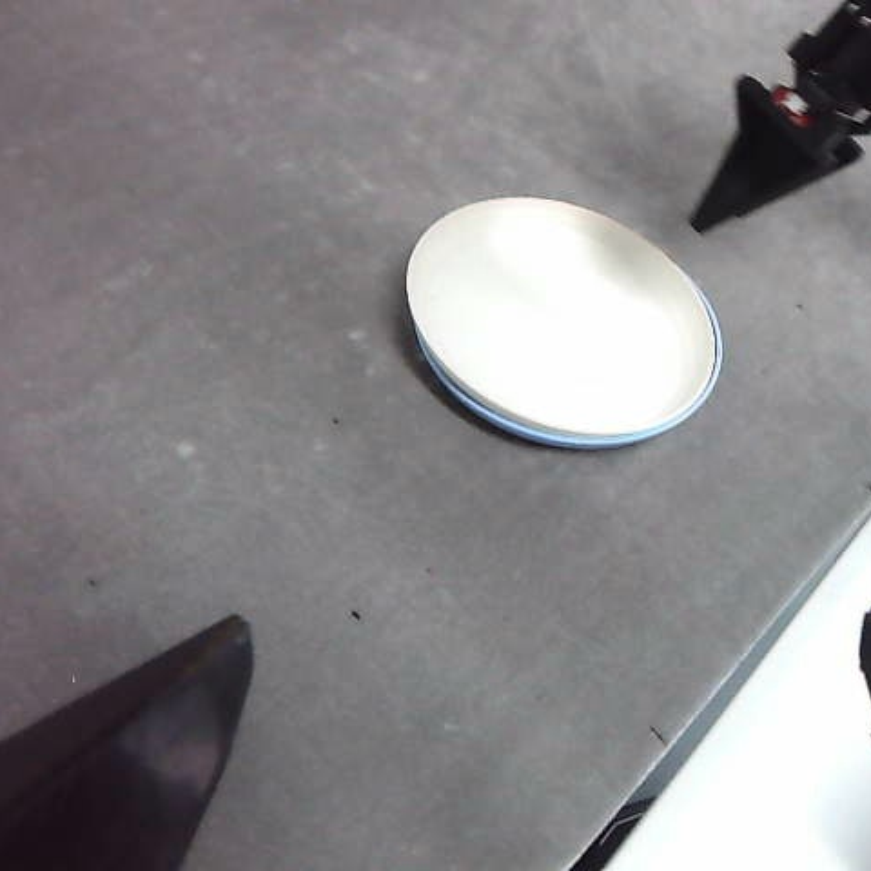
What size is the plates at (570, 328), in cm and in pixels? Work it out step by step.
Real size ~ 20.5 cm
Endpoints: (405, 274), (717, 377)
Apparent size = sqrt((717 - 405)**2 + (377 - 274)**2) = 329 px
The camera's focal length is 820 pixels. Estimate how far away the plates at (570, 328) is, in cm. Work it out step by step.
Depth = focal length * real size / apparent size = 820 * 20.5 / 329 = 51.1 cm
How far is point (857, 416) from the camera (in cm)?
55.6
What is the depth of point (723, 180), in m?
0.541
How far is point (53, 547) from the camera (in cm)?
40.2
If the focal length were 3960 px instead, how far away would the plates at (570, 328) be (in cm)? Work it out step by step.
Depth = focal length * real size / apparent size = 3960 * 20.5 / 329 = 246.7 cm
